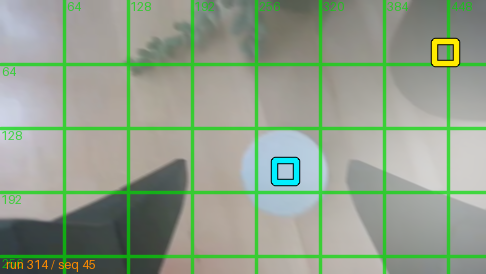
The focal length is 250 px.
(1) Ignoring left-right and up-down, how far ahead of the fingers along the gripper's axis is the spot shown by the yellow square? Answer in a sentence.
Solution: I'd say 1.6 cm.
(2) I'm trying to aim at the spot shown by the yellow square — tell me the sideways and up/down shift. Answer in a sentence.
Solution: Go 7.7 cm right and 5.3 cm up.
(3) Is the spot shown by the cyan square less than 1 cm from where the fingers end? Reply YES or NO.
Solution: NO
